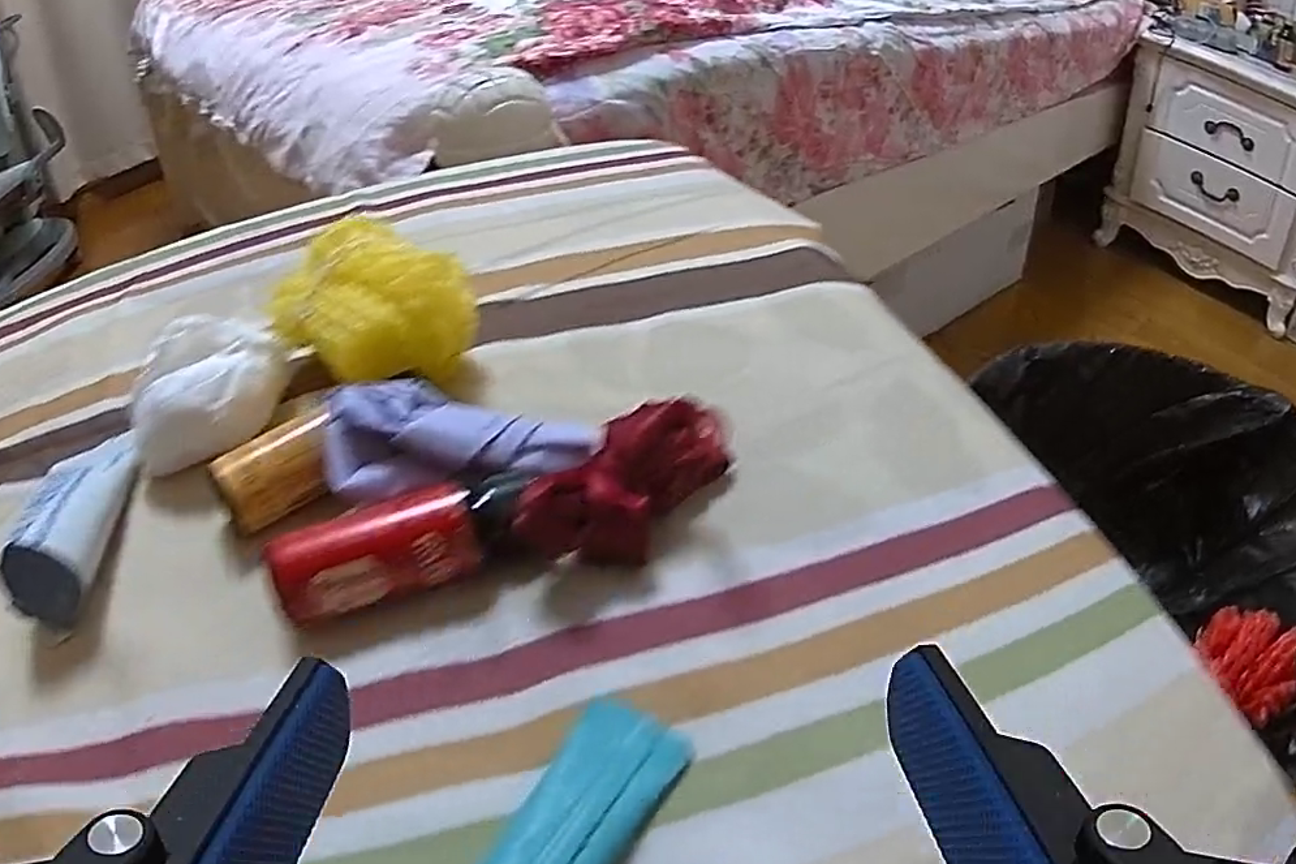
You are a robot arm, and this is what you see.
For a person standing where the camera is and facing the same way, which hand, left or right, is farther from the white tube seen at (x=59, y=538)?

right

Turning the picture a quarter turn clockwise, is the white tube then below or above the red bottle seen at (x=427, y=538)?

above

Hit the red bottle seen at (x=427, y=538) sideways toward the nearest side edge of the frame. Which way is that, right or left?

left

